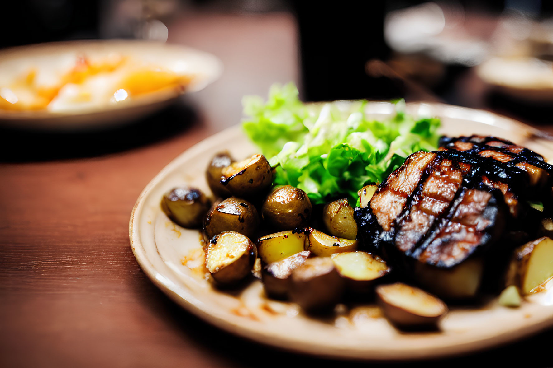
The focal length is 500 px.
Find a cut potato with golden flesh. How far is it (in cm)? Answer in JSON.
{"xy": [410, 305], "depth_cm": 27.8}
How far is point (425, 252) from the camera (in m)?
0.300
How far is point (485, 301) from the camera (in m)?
0.300
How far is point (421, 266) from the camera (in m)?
0.298
